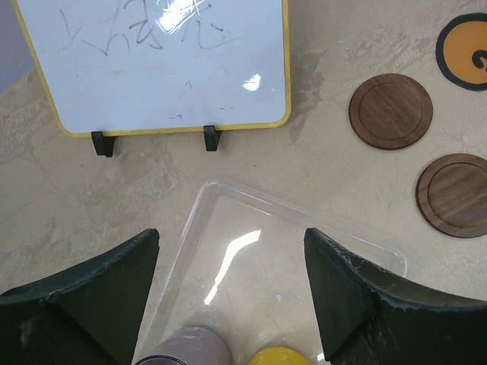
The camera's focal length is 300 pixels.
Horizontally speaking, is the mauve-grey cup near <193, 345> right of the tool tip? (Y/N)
N
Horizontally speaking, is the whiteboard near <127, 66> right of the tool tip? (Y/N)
N
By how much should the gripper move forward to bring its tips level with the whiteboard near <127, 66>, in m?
0.245 meters
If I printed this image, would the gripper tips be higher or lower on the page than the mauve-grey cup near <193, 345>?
higher
